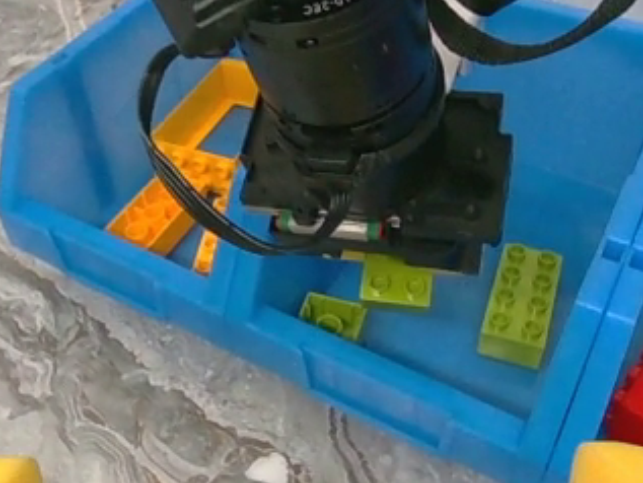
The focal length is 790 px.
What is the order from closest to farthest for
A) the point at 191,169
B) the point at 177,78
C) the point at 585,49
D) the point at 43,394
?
the point at 43,394 → the point at 585,49 → the point at 191,169 → the point at 177,78

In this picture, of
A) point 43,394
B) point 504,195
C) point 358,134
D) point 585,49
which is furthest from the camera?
point 585,49

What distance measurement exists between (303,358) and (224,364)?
0.240 ft

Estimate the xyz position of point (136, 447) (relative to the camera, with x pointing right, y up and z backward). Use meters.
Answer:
(-0.089, -0.099, -0.385)

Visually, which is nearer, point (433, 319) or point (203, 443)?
point (203, 443)

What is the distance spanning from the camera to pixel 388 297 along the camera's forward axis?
36.5cm

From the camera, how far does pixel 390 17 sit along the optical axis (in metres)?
0.204

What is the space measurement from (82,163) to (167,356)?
0.407 ft

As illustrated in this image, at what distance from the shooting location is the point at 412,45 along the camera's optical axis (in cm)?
22.1

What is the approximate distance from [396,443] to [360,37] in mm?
235

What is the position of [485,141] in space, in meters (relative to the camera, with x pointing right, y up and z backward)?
(0.060, 0.037, -0.290)

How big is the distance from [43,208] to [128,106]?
3.52 inches

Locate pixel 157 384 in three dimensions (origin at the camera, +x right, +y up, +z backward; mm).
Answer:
(-84, -73, -409)

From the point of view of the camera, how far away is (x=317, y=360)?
0.356 meters

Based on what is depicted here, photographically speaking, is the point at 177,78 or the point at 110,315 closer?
the point at 110,315

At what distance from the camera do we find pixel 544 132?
1.583ft

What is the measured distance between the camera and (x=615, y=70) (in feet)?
1.422

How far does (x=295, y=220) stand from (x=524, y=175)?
25.0 cm

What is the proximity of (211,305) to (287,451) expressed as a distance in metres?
0.079

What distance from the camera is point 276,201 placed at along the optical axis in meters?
0.295

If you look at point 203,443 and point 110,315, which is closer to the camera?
point 203,443

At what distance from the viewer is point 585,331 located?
29.8 cm

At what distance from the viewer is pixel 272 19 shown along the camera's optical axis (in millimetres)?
196
